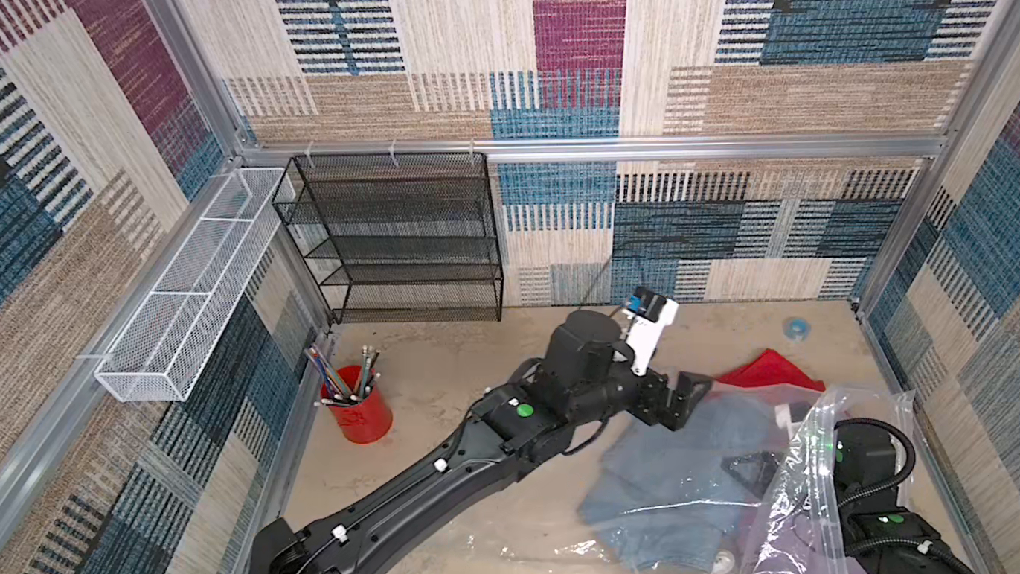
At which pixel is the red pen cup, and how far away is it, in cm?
(367, 419), 98.3 cm
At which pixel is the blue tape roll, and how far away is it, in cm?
(797, 328), 118.8 cm
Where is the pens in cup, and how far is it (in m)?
(340, 396), 0.893 m
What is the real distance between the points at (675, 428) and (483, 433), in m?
0.232
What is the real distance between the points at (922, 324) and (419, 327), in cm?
100.2
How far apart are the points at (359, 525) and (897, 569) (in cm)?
52.7
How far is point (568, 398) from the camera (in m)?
0.549
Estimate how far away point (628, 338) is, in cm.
61.9
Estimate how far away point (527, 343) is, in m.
1.183
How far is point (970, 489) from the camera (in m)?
0.958
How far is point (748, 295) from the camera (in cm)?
125.8
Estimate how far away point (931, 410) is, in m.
1.058
